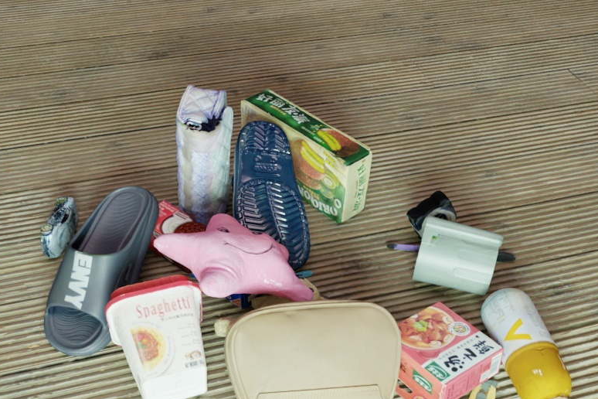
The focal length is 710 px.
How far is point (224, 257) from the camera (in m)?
0.85
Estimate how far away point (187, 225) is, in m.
0.97
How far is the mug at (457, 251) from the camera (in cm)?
96.7
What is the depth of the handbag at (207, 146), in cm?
104.2
